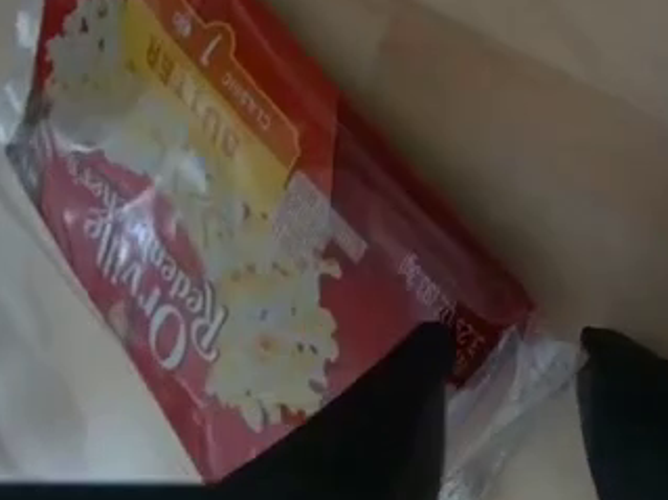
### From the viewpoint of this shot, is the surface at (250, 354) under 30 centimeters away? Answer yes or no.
Yes

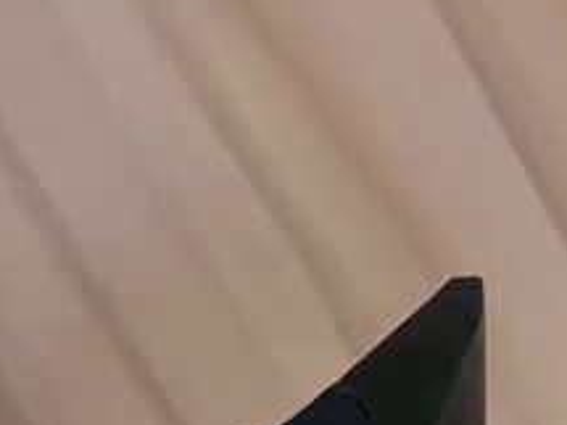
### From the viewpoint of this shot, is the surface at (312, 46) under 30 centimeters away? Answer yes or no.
Yes

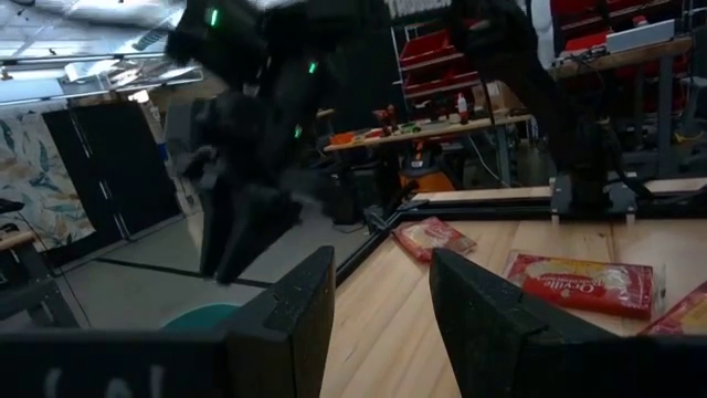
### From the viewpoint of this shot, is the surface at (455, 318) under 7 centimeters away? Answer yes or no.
No

